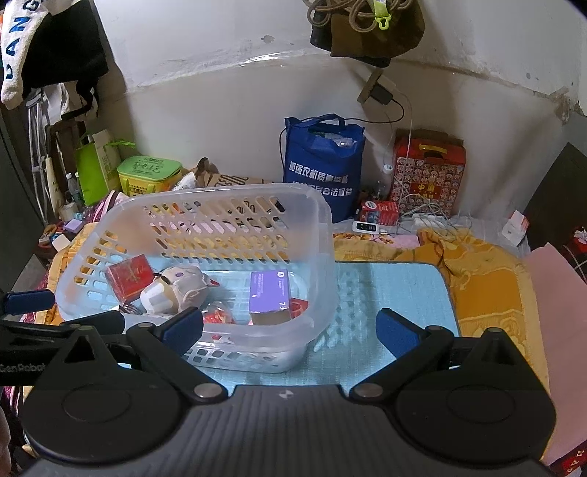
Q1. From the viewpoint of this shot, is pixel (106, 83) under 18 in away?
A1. No

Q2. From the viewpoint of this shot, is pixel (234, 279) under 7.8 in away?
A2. No

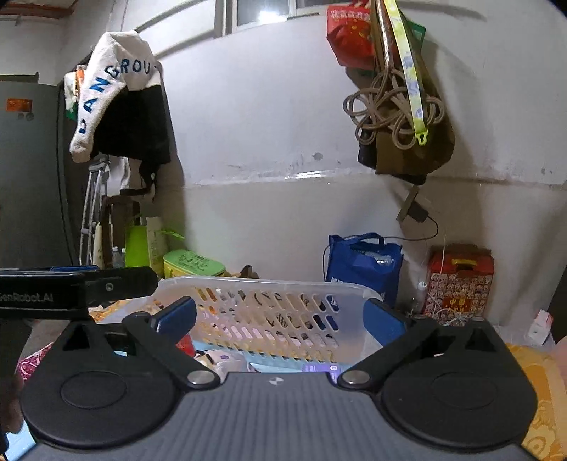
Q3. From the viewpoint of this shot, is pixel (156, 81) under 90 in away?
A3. Yes

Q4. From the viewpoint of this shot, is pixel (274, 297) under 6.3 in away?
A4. No

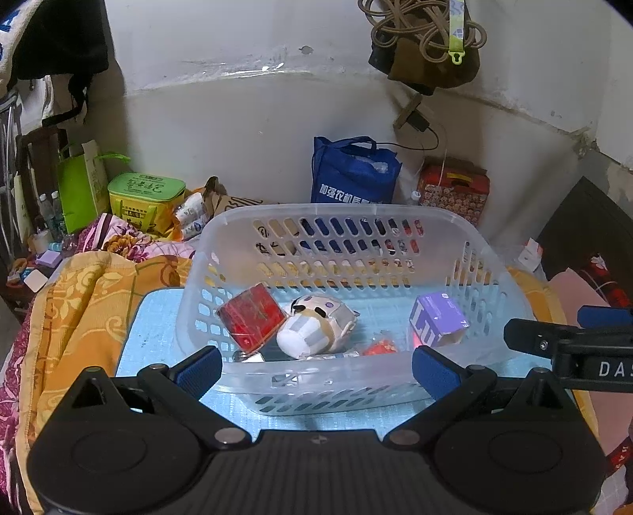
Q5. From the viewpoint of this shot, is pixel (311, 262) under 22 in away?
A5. Yes

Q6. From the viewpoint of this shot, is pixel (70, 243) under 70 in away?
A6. Yes

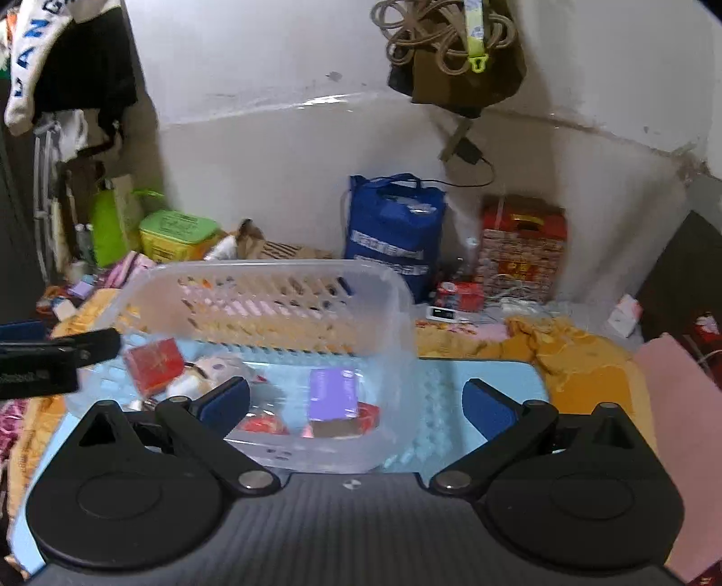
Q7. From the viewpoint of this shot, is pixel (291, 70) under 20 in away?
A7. No

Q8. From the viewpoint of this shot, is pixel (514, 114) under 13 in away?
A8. No

